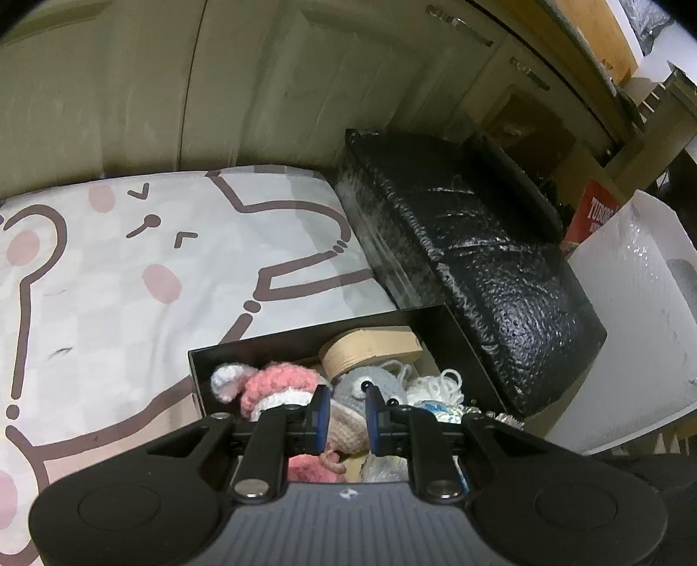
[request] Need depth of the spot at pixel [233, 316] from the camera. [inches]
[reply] About 10.0 in
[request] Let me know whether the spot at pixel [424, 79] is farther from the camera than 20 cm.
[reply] Yes
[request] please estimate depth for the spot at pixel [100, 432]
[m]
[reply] About 0.164 m
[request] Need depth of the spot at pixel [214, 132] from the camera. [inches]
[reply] About 11.5 in
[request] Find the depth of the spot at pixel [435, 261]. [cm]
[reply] About 27.8 cm
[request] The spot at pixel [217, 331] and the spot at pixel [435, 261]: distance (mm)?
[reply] About 191 mm
